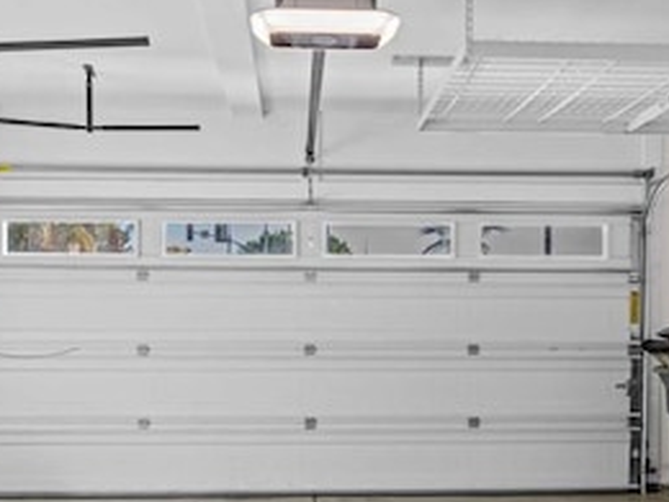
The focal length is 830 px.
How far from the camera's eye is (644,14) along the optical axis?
414 cm

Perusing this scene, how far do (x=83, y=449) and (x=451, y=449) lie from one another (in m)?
2.63

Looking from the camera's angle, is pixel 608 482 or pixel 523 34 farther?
pixel 608 482

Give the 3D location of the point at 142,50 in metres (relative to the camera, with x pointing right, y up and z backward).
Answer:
(-1.05, 1.07, -4.69)

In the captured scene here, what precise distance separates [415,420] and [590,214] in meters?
1.96

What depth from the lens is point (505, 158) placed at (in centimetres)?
607

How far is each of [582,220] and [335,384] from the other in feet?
7.07

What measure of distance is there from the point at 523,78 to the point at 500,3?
0.37m

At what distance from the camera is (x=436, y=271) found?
5.96 meters

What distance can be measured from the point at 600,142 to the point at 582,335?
139 centimetres

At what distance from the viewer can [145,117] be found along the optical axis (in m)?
5.99

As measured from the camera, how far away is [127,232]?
593cm

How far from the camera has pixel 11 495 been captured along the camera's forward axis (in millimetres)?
5704

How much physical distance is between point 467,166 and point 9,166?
324 centimetres

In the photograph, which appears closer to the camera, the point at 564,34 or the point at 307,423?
the point at 564,34

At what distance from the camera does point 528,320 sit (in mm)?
5966

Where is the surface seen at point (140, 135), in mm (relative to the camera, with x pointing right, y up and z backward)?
(-1366, 789, -5959)

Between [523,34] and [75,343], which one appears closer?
[523,34]

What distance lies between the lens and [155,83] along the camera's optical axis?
210 inches

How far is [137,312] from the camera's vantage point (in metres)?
5.86

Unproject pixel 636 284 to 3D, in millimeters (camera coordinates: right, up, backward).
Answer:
(2193, -261, -6025)
